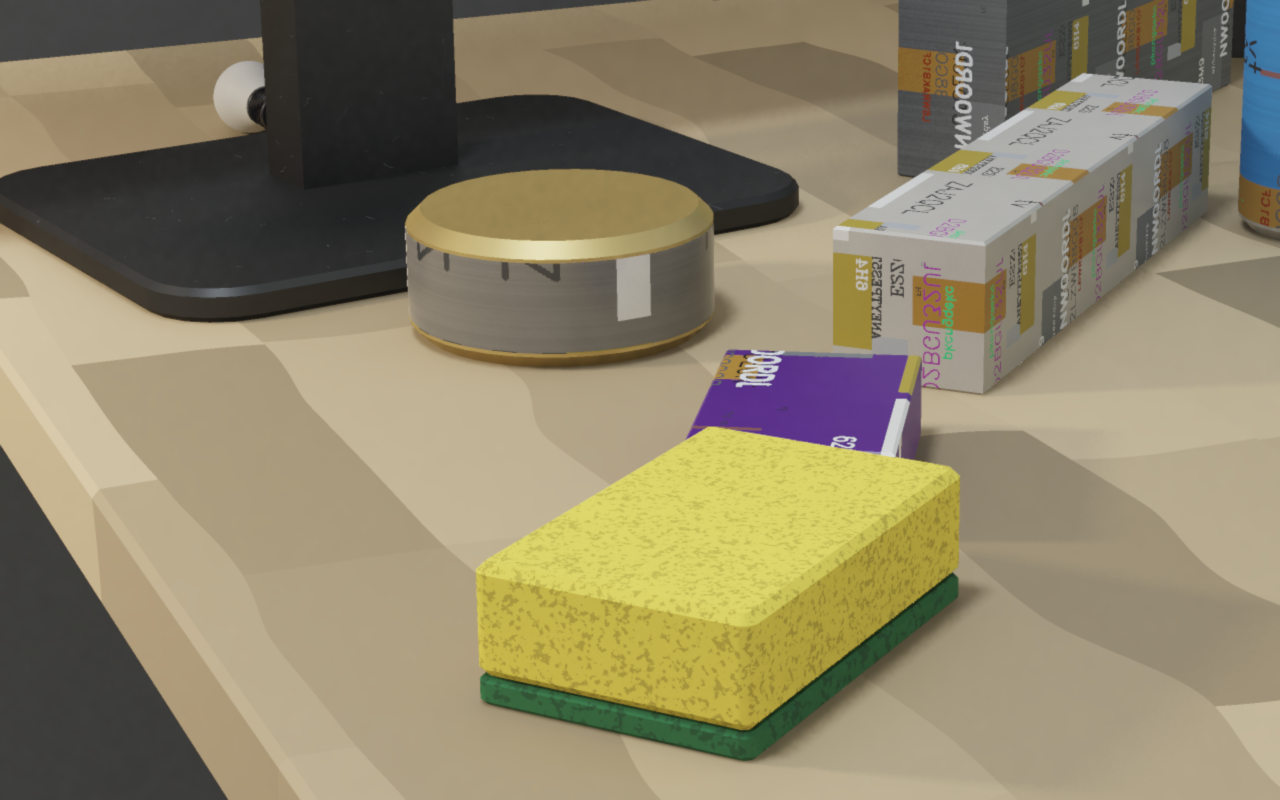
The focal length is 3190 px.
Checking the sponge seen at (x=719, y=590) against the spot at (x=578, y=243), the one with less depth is the sponge seen at (x=719, y=590).
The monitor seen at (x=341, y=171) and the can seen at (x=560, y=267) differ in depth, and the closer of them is the can.
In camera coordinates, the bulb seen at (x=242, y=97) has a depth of 109.8 cm.
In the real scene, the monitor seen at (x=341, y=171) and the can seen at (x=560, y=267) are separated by 18.2 cm, point to point.
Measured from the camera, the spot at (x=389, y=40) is 100.1 cm away.
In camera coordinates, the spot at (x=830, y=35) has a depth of 125.4 cm.
